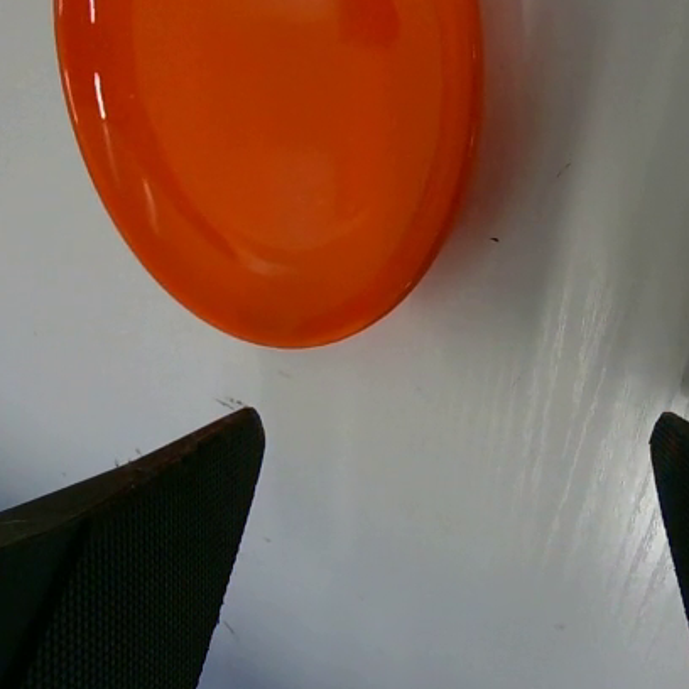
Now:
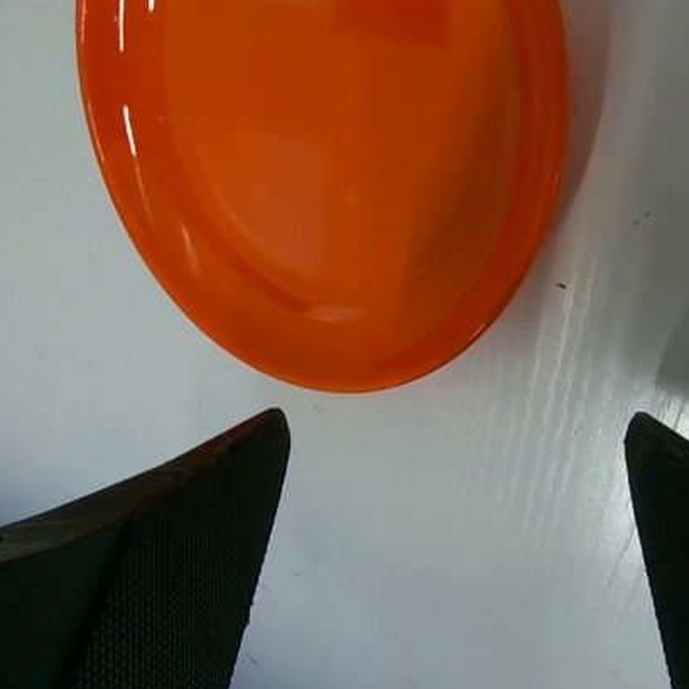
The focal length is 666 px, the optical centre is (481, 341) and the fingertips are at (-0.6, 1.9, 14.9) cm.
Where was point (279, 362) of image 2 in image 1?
[244, 323]
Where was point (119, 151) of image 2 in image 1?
[89, 114]
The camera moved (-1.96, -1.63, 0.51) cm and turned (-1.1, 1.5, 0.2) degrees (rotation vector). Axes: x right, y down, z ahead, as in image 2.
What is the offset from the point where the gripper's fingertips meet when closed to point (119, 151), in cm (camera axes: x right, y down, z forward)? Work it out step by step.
Match in image 1: (89, 114)
Lens distortion: small
With the camera's turn undone = (89, 114) rotated by (1.1, -1.5, -0.2) degrees = (62, 97)
Disparity in x = 62 - 119 = -57 px
Pixels from centre = 62 - 481 = -419 px
Depth = (focal length * move right - pixels from centre * move ahead) / disparity = (666 * (-1.96) - (-419) * 0.51) / (-57) = (-1305.36 - (-213.69)) / (-57) = -1091.67 / (-57) = 19.2 cm
Right of the camera = (x - centre x) * depth / focal length = (119 - 481) * 19.2 / 666 = -10.4 cm
Down from the camera = (y - centre y) * depth / focal length = (151 - 341) * 19.2 / 666 = -5.5 cm
From the fingertips = (right, down, depth) - fingertips = (-10.4, -5.5, 19.2) - (-0.6, 1.9, 14.9) = (-9.8, -7.4, 4.3) cm
Between the fingers? no
